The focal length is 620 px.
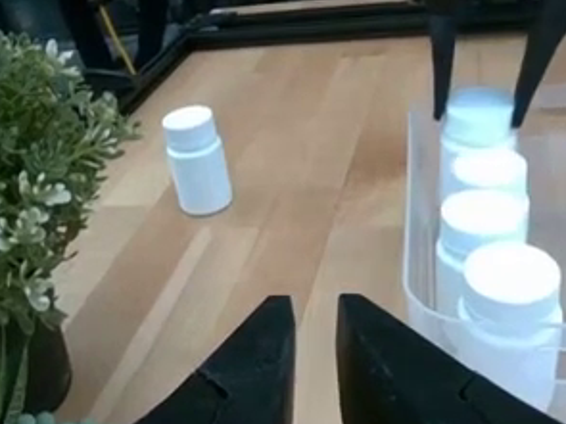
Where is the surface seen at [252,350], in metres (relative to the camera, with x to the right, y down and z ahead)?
(-0.004, 0.018, 0.081)

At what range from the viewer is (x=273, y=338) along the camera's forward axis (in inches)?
3.35

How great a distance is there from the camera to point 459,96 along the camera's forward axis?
13.93 inches

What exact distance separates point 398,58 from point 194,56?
0.847 ft

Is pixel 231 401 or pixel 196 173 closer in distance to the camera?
pixel 231 401

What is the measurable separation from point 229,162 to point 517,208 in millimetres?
283

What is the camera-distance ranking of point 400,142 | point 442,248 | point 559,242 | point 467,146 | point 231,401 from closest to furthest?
point 231,401 < point 442,248 < point 467,146 < point 559,242 < point 400,142

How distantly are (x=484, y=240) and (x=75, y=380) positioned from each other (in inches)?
8.91

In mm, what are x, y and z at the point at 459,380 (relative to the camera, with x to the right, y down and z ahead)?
(20, 20, 73)

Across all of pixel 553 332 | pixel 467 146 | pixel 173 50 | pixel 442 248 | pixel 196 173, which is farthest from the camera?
pixel 173 50

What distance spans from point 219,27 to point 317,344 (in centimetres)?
57.1

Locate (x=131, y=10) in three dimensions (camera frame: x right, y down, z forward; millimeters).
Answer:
(-595, -786, 2398)

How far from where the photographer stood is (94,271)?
42.1 centimetres

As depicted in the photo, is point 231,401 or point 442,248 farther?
point 442,248

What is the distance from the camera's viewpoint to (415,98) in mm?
581

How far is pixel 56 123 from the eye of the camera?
0.26 metres

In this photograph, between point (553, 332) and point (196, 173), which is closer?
point (553, 332)

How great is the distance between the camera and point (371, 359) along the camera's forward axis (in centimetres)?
8.1

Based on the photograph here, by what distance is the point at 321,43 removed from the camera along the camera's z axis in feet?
2.46

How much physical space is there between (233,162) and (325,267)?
169mm

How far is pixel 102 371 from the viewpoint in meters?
0.34

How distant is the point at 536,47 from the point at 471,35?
38.9 centimetres

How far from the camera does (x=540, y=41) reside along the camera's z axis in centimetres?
32.8
